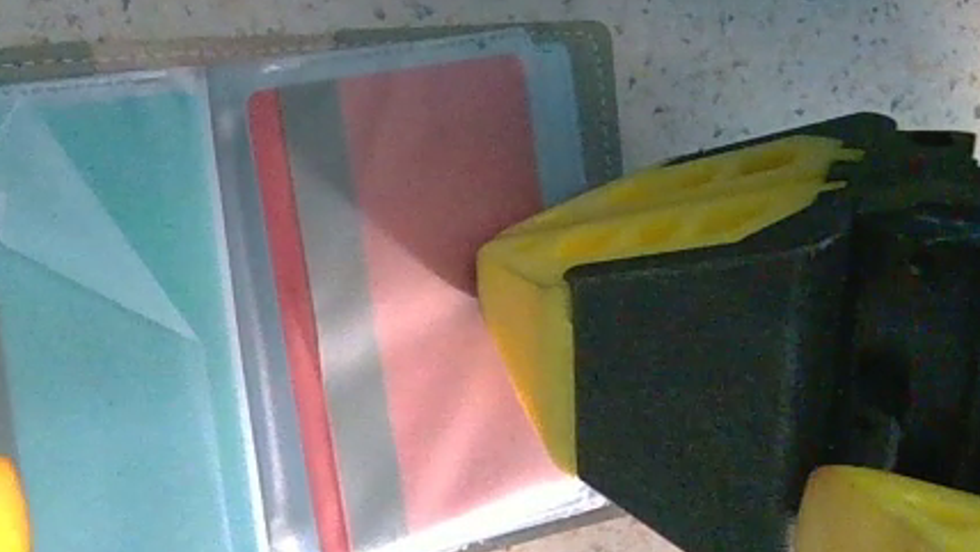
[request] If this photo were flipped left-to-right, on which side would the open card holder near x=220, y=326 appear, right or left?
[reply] right
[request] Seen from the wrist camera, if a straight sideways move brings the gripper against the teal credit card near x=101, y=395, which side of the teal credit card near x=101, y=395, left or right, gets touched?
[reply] right
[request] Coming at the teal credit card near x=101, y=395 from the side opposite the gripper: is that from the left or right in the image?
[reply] left
